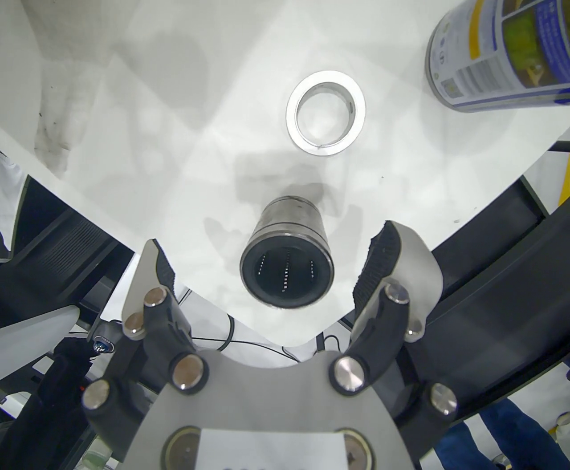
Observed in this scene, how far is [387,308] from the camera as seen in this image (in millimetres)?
72

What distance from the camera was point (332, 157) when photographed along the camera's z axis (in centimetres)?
14.7

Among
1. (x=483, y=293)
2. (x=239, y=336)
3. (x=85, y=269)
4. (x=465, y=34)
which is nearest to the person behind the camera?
(x=465, y=34)

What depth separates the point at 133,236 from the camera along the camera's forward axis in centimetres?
19.5

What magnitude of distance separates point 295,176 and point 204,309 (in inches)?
40.61

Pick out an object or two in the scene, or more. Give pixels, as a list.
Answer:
- spray can [503, 52]
- upright dark metal cylinder [287, 262]
- metal ring [326, 112]

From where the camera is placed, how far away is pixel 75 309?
523 millimetres

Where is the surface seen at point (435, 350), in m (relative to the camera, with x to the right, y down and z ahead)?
(0.360, 0.287, 0.451)

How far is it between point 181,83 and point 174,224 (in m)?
0.107

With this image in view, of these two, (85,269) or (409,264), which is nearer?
(409,264)

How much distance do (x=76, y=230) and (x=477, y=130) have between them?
0.803m

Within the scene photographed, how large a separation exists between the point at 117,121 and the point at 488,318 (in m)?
0.672

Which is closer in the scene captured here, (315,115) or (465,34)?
(465,34)

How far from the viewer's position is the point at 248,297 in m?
0.208

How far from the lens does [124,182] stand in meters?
0.173

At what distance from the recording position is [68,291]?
49.8cm

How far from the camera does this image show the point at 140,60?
0.445 ft

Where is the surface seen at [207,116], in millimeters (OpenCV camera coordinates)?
(-49, -75, 145)
